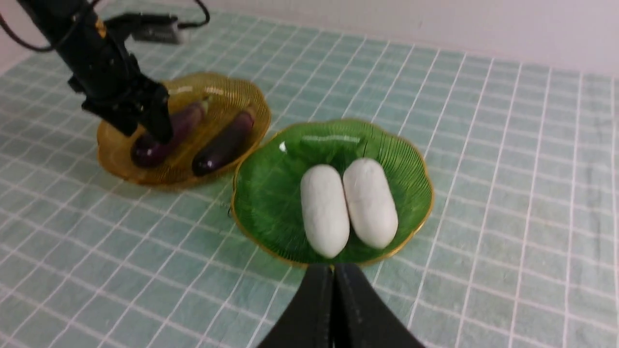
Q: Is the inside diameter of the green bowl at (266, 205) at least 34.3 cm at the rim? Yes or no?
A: no
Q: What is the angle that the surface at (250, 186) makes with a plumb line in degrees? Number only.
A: 37
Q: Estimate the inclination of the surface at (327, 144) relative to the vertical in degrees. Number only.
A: 53
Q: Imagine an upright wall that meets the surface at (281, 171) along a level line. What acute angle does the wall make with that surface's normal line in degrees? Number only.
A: 37
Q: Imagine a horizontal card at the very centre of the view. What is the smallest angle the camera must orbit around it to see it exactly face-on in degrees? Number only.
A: 45
